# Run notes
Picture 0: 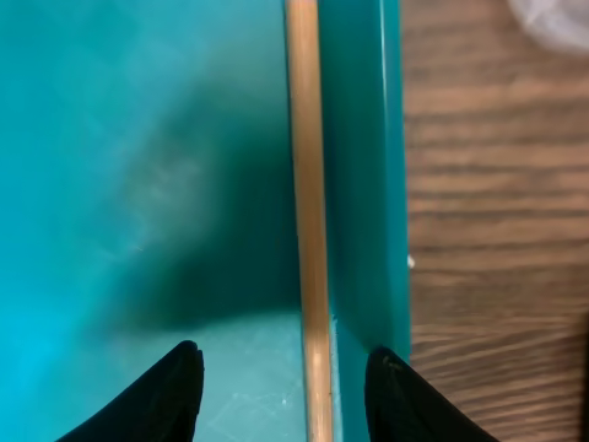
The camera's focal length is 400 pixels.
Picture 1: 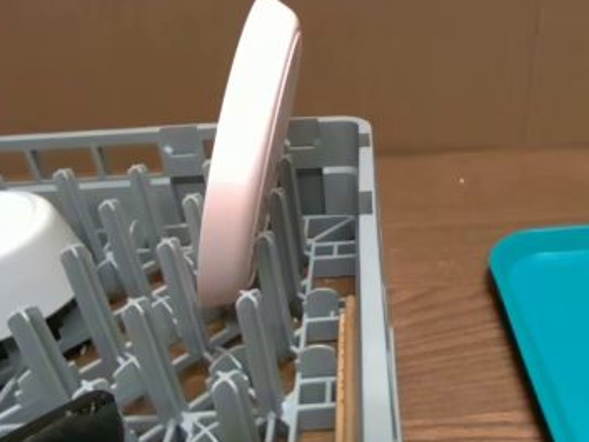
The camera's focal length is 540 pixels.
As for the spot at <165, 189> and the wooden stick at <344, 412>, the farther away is the spot at <165, 189>.
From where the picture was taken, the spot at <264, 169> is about twenty-five centimetres away.
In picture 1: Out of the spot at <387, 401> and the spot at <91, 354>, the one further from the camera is the spot at <91, 354>.
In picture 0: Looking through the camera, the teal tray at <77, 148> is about ten centimetres away.
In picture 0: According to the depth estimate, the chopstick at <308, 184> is ten centimetres from the camera.
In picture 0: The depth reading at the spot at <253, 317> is eleven centimetres.
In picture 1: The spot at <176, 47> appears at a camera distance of fifty-eight centimetres.
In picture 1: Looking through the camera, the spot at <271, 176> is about twenty-eight centimetres away.
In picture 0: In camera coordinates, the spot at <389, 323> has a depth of ten centimetres.
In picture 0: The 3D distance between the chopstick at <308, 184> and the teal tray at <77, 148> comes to six centimetres.
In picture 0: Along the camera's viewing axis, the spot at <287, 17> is ten centimetres out.
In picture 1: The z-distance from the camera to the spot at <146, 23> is fifty-seven centimetres.
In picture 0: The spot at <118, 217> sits ten centimetres from the camera.
